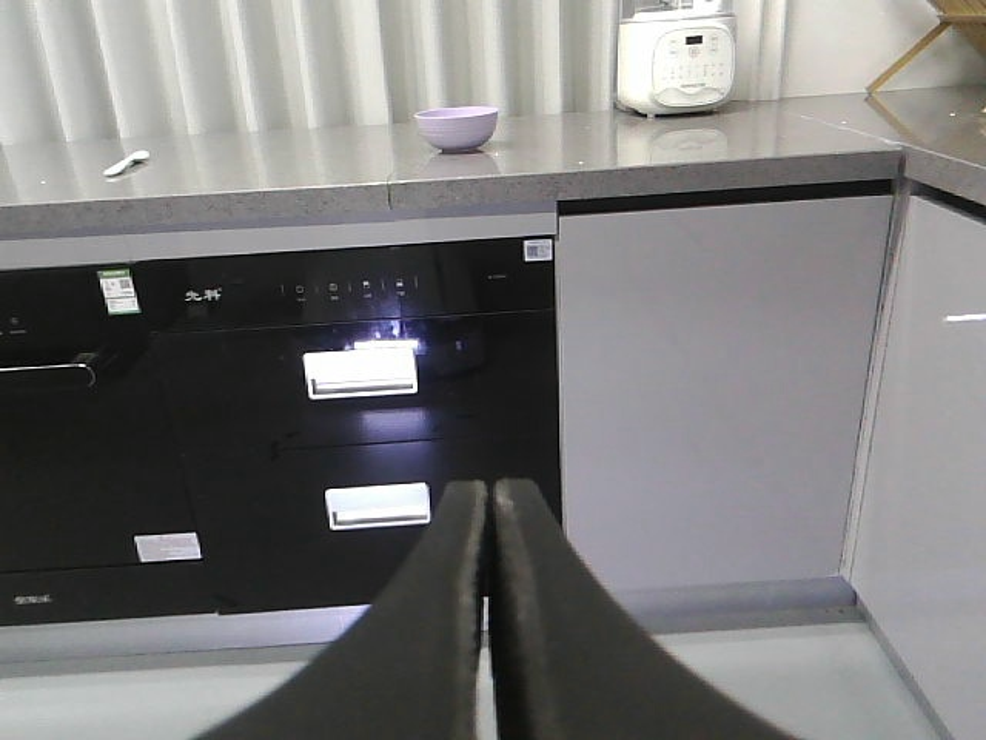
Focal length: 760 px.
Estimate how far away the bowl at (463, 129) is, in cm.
117.1
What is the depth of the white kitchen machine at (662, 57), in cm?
139.6
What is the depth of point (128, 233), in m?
1.045
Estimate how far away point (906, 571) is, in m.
1.121
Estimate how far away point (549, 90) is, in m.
1.602
